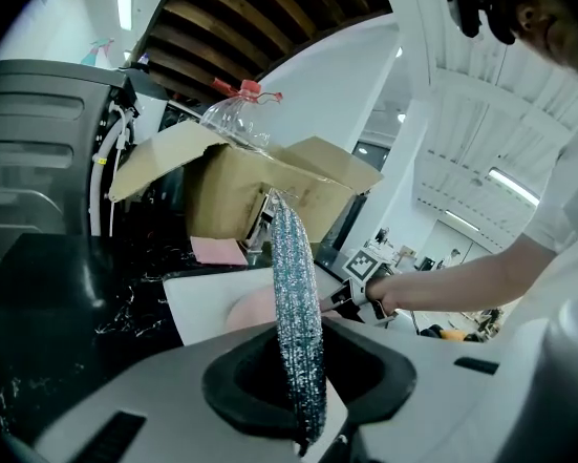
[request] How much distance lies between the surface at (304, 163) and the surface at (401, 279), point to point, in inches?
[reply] Approx. 30.1 inches
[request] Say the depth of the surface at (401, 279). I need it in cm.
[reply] Approx. 26.2 centimetres
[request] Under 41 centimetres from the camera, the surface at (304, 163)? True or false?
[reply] False
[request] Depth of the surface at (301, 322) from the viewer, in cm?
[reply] Approx. 7.4 centimetres
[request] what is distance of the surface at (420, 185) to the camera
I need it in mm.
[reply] Approx. 3464 millimetres
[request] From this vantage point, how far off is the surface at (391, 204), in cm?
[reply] Approx. 144.8 centimetres
